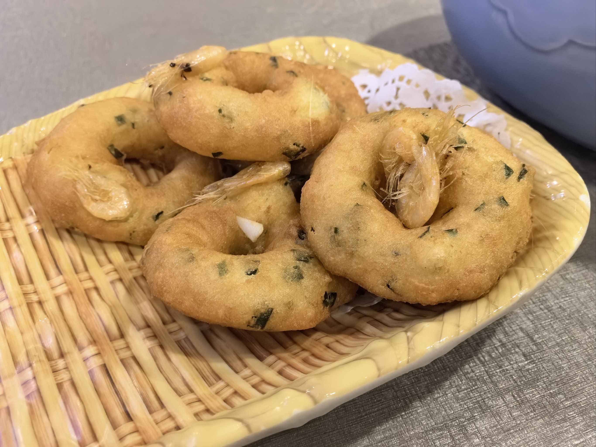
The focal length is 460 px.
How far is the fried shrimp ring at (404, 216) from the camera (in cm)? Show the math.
Edge pixels: (301, 208), (531, 208)
True span ~ 9.7 cm
Apparent span = 531 - 301 = 230 px
Depth = focal length * true span / apparent span = 460 * 9.7 / 230 = 19.4 cm
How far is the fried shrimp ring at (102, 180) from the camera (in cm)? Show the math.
Edge pixels: (53, 223), (161, 127)
True span ~ 7.6 cm
Apparent span = sqrt((161 - 53)**2 + (223 - 127)**2) = 144 px
Depth = focal length * true span / apparent span = 460 * 7.6 / 144 = 24.3 cm
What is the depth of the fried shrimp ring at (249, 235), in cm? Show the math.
Edge pixels: (151, 291), (300, 209)
True span ~ 7.4 cm
Apparent span = sqrt((300 - 151)**2 + (291 - 209)**2) = 170 px
Depth = focal length * true span / apparent span = 460 * 7.4 / 170 = 20.0 cm
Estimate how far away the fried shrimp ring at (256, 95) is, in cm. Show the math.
Edge pixels: (147, 79), (365, 112)
True span ~ 10.9 cm
Apparent span = sqrt((365 - 147)**2 + (112 - 79)**2) = 220 px
Depth = focal length * true span / apparent span = 460 * 10.9 / 220 = 22.8 cm
